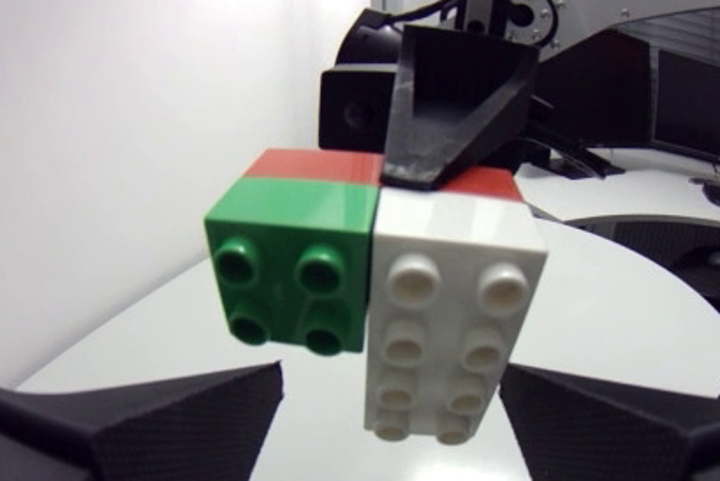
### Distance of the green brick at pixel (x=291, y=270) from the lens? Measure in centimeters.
Looks like 7.1 cm.

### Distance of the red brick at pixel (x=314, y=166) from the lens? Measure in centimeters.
Looks like 8.7 cm.

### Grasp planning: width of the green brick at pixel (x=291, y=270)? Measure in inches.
Approximately 1.1 in.

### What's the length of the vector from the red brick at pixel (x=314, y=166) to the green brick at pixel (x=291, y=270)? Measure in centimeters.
Just about 2.8 cm.

